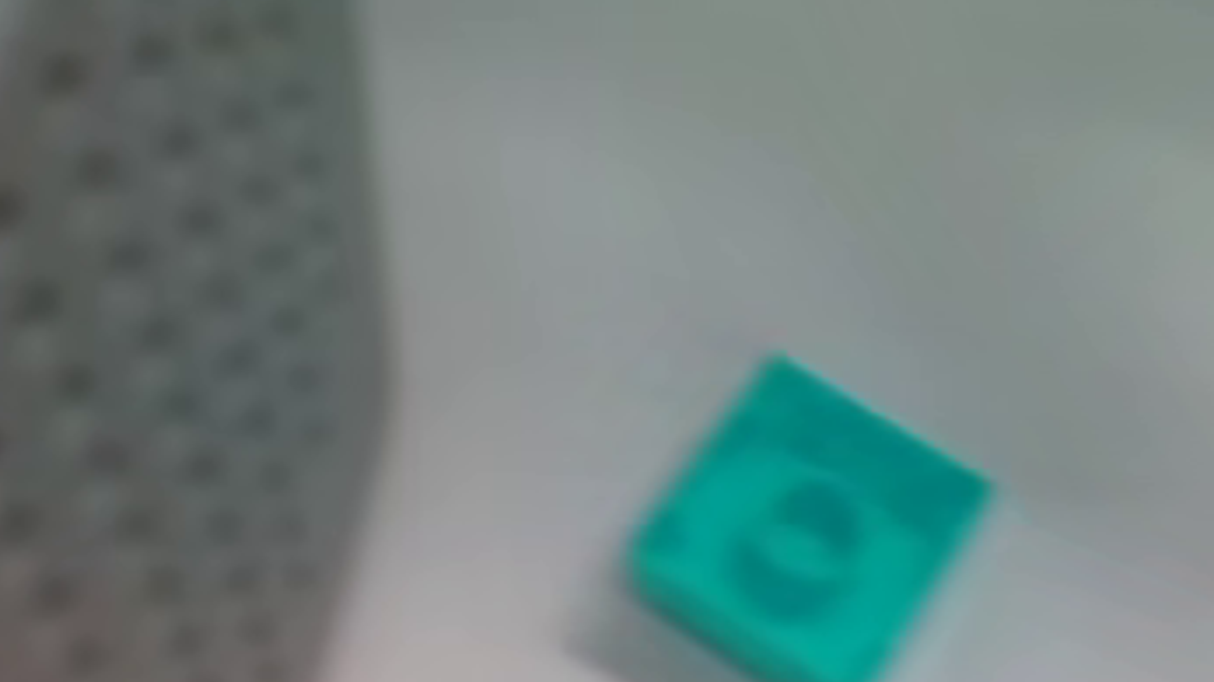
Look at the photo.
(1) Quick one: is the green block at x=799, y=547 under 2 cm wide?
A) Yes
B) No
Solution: B
